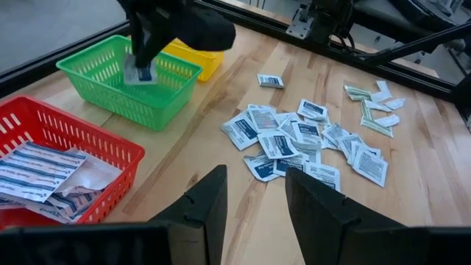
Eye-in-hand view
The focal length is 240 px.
Query: In the wrist camera image, what side-to-side and up-down translation aligns the tool tip with the yellow basket near (208,59), in inches? Round it.
Result: Move the gripper 2 inches left and 2 inches up.
Query: Tell me the sideways distance I'd have to cover to line up with the striped white-and-blue packet near (37,166). Use inches. Round it.
Result: 8 inches left, approximately.
Query: From the wrist camera, does the red basket near (34,121) show up left or right of the gripper?
Result: Confirmed: left.
Query: After going 14 inches forward, am I still short of the red basket near (34,121)?
Result: nope
Query: Determine the axial distance between the fingertips and the striped white-and-blue packet near (37,166). Use inches. Round it.
Result: Approx. 4 inches.
Query: find the forward offset of the yellow basket near (208,59) from the fingertips along the gripper's pointing direction
Use inches. Round it.
Result: 12 inches or so.
